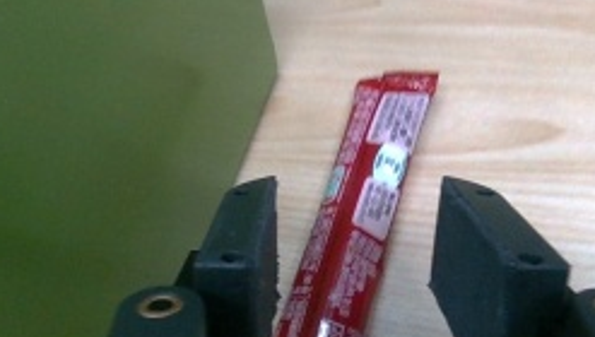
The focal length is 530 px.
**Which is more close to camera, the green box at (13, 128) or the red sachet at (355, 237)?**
green box

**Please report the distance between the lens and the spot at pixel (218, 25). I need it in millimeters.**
144

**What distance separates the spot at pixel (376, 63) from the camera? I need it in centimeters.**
19.4

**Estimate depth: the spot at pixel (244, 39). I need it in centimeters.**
16.1

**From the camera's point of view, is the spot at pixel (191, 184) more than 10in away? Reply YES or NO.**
NO

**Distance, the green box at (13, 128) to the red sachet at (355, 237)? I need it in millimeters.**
85

